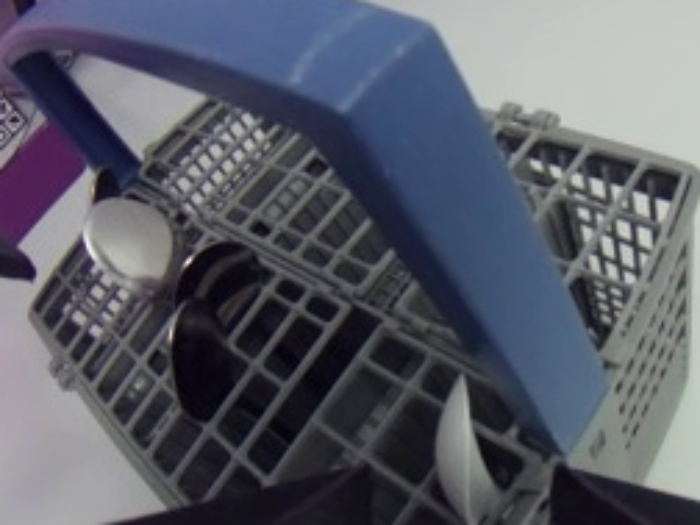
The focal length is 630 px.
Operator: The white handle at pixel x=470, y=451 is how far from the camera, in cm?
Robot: 11 cm
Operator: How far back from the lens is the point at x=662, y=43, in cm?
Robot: 35 cm
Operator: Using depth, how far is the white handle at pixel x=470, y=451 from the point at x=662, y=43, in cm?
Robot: 35 cm
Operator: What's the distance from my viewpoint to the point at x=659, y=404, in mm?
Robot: 186 mm
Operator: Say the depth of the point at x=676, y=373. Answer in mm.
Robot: 195 mm
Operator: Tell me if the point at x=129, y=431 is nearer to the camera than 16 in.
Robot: Yes
